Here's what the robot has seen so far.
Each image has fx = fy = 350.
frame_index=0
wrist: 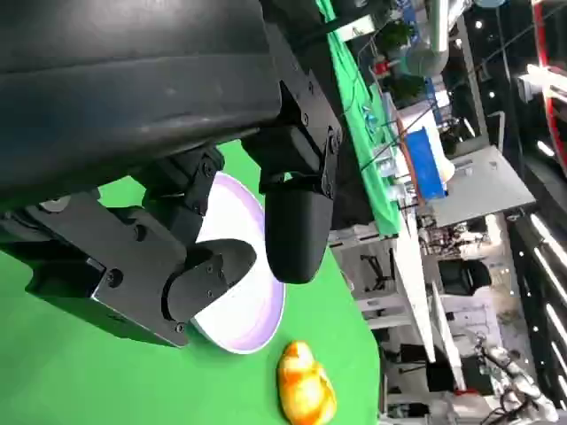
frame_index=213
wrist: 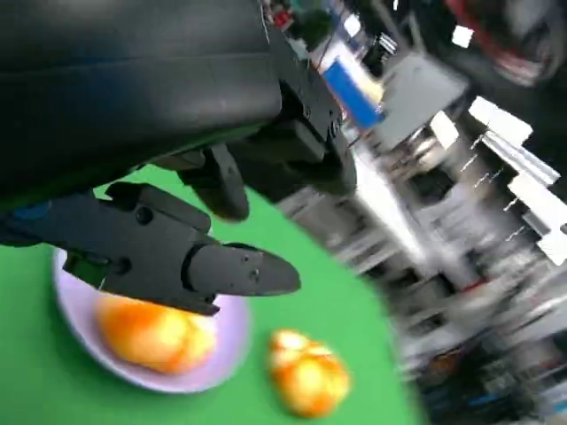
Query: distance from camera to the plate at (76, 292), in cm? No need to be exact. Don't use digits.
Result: twenty-six centimetres
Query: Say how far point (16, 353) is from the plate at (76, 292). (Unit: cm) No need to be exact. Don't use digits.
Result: five centimetres
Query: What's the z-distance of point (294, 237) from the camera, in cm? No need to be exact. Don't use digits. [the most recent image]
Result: sixty-eight centimetres
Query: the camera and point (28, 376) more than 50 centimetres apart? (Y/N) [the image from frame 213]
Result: N
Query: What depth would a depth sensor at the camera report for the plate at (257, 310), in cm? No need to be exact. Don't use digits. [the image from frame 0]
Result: forty-one centimetres
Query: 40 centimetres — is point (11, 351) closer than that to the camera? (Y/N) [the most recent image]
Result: Y
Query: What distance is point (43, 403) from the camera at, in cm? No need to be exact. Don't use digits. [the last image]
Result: twenty-one centimetres
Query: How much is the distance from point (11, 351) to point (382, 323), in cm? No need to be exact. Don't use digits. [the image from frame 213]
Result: sixty-nine centimetres
